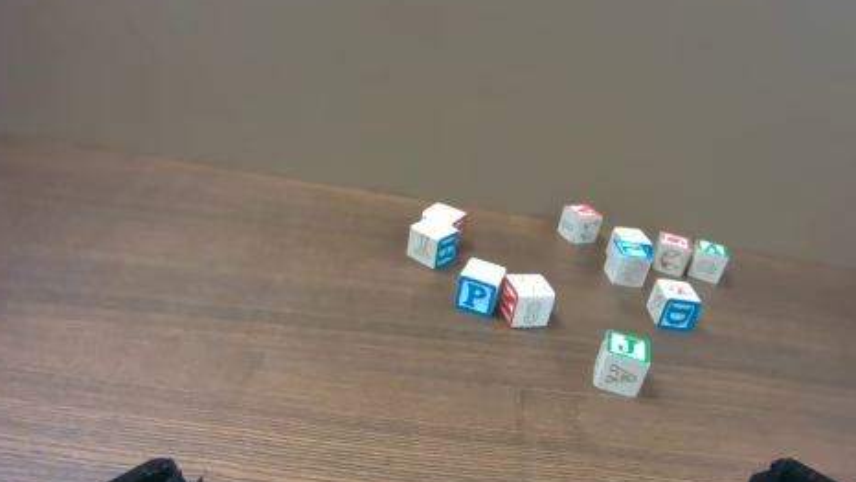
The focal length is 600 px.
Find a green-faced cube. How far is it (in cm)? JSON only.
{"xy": [627, 350], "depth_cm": 39.7}
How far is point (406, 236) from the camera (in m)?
0.55
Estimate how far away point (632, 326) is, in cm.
48.4
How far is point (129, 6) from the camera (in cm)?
52.5
